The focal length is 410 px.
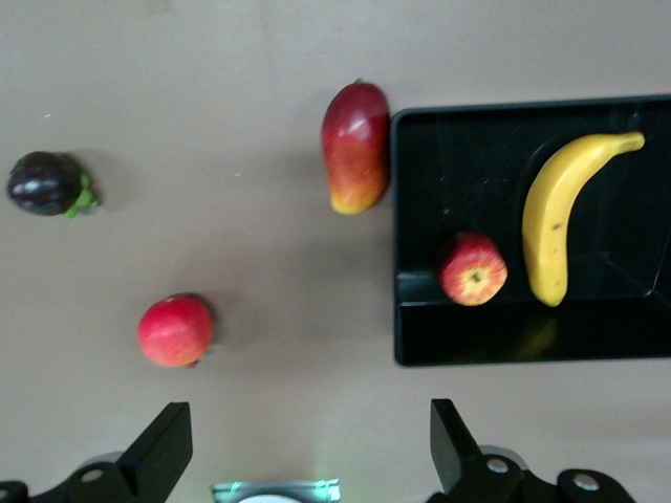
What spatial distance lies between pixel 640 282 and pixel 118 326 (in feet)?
2.051

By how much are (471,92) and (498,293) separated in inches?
8.99

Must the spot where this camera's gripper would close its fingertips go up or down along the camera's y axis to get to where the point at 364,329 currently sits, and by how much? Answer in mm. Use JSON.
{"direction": "down", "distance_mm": 28}

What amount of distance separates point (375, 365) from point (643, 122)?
1.276 feet

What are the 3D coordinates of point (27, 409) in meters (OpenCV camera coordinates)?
(-0.436, 0.215, 0.565)

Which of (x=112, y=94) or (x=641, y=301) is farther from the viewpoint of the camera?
(x=641, y=301)

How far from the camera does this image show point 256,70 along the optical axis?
0.379 meters

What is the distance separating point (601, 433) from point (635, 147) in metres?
0.404

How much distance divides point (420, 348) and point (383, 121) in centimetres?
22.5

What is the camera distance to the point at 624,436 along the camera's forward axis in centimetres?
56.2

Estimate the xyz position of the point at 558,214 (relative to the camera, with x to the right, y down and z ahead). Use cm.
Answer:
(21.3, -4.1, 39.1)

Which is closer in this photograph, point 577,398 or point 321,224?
point 321,224

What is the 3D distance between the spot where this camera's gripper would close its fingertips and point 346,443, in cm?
46.5

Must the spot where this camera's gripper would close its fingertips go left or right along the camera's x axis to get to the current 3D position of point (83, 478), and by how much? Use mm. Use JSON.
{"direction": "left", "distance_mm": 54}

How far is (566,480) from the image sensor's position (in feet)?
0.318

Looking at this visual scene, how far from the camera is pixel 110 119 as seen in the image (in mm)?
400

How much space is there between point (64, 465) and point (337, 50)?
0.699 m

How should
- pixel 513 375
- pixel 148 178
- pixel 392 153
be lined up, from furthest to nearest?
pixel 513 375, pixel 148 178, pixel 392 153

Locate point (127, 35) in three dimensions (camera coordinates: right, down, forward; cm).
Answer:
(-19.3, -20.2, 36.7)

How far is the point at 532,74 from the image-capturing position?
376 mm

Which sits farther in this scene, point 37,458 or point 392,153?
point 37,458

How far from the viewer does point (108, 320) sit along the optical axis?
0.499m

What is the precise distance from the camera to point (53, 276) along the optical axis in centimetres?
47.5

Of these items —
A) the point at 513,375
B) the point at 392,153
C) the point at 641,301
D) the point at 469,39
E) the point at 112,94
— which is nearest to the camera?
the point at 392,153

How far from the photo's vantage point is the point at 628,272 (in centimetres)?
45.9

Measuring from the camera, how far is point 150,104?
39.3cm

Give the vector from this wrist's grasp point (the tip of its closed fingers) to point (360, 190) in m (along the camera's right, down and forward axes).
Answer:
(0.030, -0.122, 0.206)
